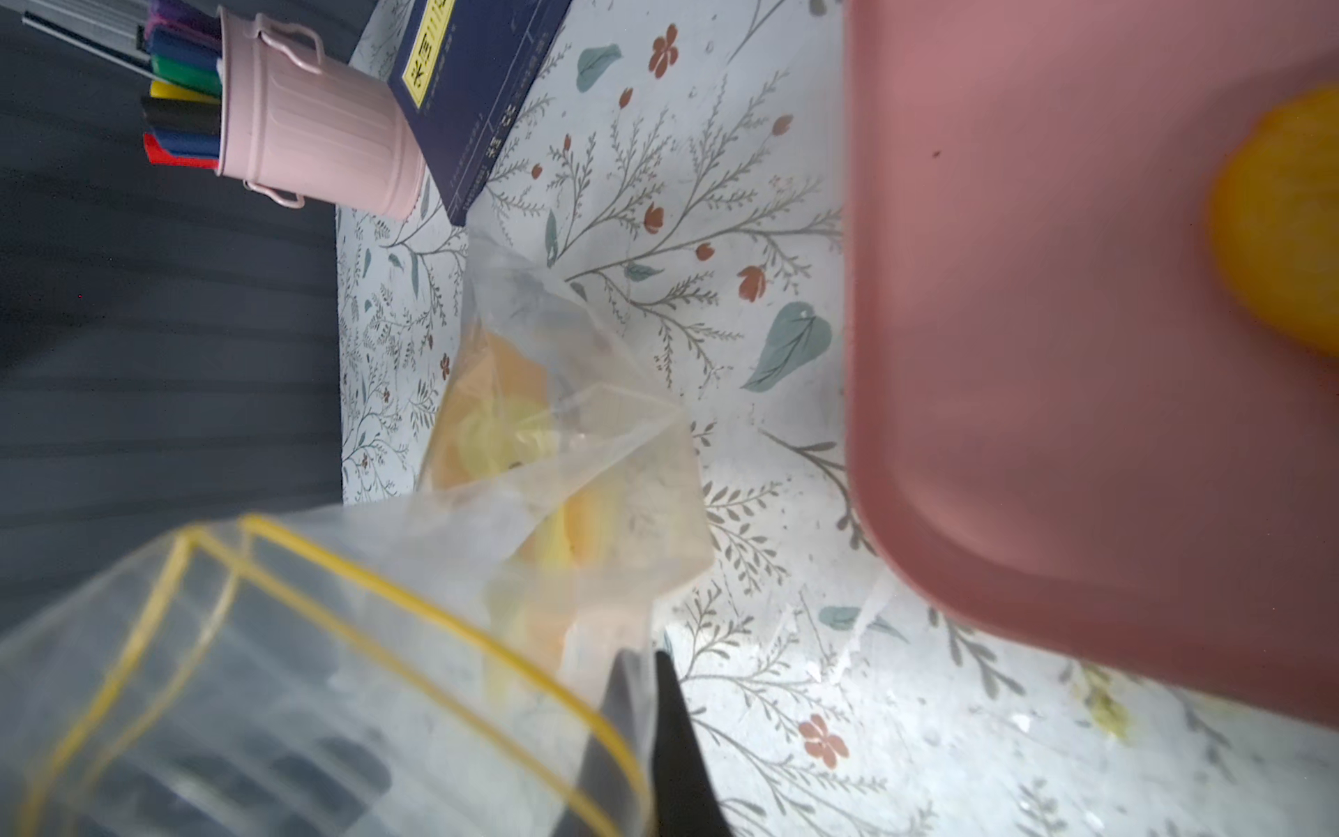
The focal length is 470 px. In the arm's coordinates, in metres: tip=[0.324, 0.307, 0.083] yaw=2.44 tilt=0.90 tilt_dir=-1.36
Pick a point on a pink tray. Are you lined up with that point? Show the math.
Pink tray: pixel (1095, 451)
Where the gripper would land if lowered vertically: (808, 597)
Error right in the image ≈ 0.064 m
Error up in the image ≈ 0.044 m
Image right, in the arm's axes = (cos(yaw), sin(yaw)) = (cos(2.44), sin(2.44)) = (-0.764, 0.645)
Image up, in the arm's axes = (-sin(yaw), cos(yaw)) = (-0.645, -0.764)
Move = error right × image right + error up × image up = 0.064 × (-0.764, 0.645) + 0.044 × (-0.645, -0.764) = (-0.077, 0.008) m
Goal = tip + move = (0.324, 0.307) + (-0.077, 0.008) = (0.247, 0.315) m
Distance to move = √((-0.077)² + 0.008²) = 0.077 m
Lined up (within 0.02 m)? 0.077 ≥ 0.02, so no
